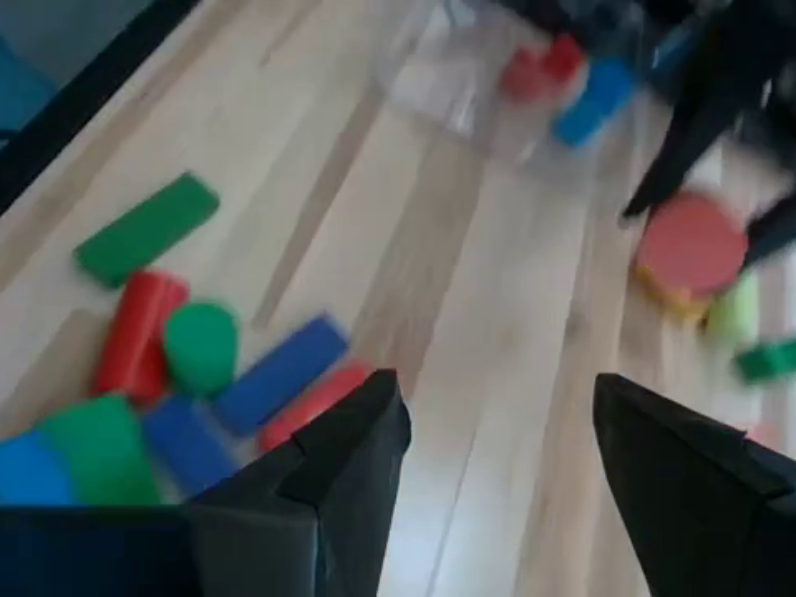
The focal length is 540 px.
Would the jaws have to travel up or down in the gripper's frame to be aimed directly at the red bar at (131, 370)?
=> down
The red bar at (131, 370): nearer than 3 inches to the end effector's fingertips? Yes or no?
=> no
